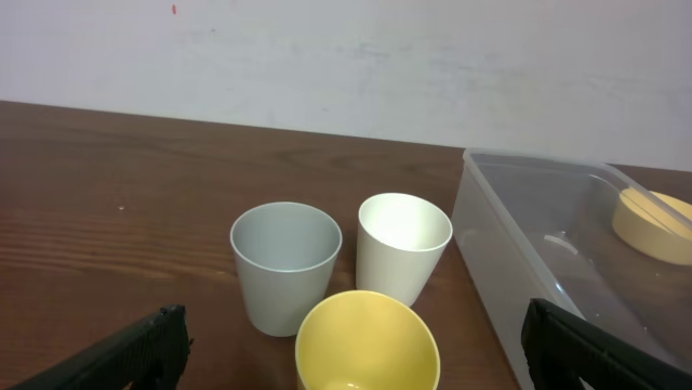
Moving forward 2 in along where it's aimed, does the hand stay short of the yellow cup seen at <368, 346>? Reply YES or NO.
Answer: YES
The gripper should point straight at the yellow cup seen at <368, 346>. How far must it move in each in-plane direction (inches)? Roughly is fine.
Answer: 1 in right and 4 in down
